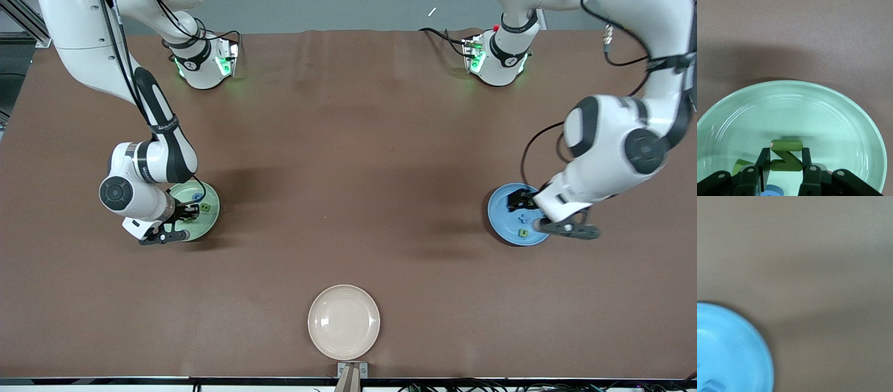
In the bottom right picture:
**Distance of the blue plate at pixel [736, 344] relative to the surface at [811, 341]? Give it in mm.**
I get 104 mm.

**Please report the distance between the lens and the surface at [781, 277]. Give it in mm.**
The surface at [781, 277] sits about 362 mm away.

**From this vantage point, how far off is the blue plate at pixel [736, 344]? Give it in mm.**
Estimated at 354 mm.

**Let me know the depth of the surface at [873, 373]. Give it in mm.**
Approximately 401 mm.

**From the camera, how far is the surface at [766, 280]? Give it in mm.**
Its depth is about 358 mm.

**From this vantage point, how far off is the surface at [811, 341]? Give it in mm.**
Roughly 378 mm from the viewpoint.

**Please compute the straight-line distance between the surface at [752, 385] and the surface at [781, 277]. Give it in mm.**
I get 153 mm.

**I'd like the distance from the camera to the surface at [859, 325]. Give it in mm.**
Around 389 mm.

